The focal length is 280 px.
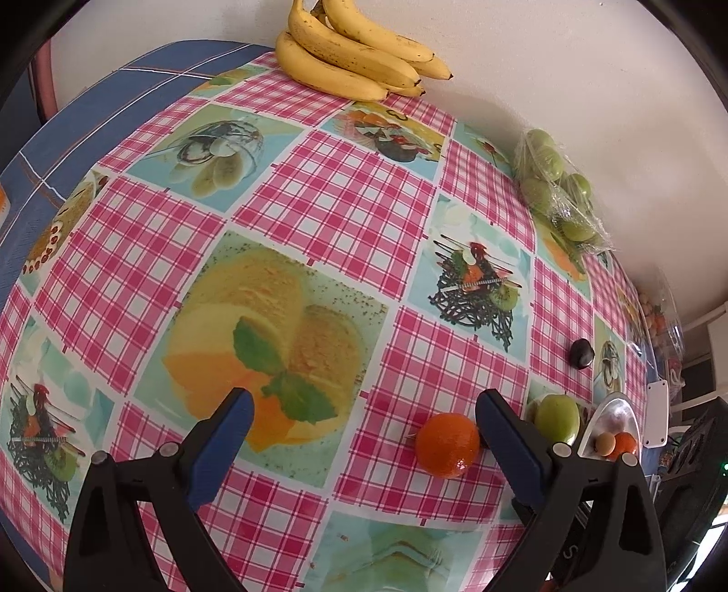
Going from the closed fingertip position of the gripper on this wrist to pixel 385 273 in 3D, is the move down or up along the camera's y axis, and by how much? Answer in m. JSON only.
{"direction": "up", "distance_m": 0.061}

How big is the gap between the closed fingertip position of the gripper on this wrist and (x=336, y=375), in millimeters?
23

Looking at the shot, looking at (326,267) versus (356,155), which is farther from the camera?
(356,155)

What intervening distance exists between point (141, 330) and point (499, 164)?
0.411 metres

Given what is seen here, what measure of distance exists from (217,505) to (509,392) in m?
0.204

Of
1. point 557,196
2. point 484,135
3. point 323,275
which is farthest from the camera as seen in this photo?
point 484,135

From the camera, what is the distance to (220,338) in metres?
0.136

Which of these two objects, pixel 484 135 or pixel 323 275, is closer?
pixel 323 275

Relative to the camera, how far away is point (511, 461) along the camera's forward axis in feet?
0.251

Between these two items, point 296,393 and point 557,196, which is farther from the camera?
point 557,196

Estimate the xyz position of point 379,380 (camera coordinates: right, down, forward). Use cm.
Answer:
(1.0, 3.8, 15.6)

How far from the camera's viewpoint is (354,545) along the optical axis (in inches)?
4.57

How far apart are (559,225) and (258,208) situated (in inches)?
14.01

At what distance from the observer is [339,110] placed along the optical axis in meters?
0.233

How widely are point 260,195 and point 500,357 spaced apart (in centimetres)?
20.8

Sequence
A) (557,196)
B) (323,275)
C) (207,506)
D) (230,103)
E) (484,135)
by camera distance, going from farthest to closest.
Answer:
(484,135) > (557,196) > (230,103) > (323,275) > (207,506)

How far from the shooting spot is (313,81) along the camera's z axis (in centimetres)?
22.9

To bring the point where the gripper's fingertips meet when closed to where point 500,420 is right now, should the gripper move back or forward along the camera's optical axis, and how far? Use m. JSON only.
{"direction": "back", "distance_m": 0.042}

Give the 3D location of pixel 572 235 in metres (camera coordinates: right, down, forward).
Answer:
(0.279, -0.103, 0.284)

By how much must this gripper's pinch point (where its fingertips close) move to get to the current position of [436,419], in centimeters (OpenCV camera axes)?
(3.9, 2.1, 0.5)

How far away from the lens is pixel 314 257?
0.551 feet

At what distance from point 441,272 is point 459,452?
125 millimetres

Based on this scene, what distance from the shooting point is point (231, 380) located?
0.427 feet

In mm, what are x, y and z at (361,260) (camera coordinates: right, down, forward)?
(-1, -34, 177)

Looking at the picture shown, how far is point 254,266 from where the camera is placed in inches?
6.05

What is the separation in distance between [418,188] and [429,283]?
0.091m

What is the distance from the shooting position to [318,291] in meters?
0.161
